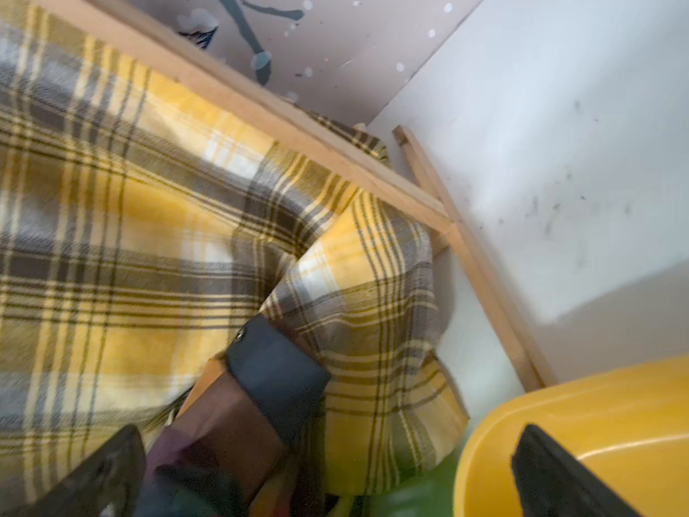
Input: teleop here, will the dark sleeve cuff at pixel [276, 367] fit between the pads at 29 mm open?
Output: no
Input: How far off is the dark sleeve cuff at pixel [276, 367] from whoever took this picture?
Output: 269 mm
